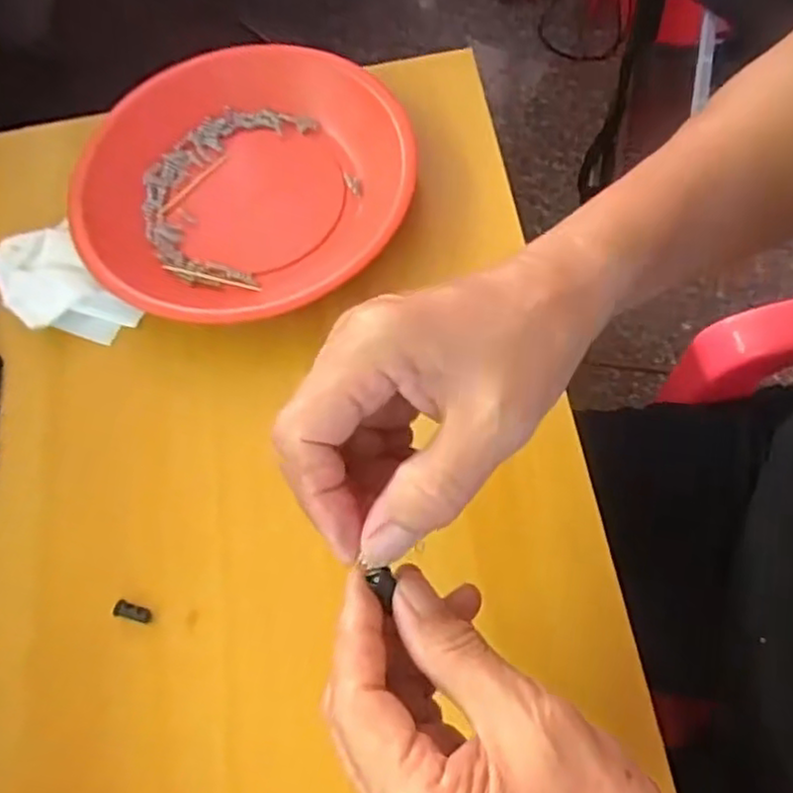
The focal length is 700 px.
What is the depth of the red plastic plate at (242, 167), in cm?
41.7
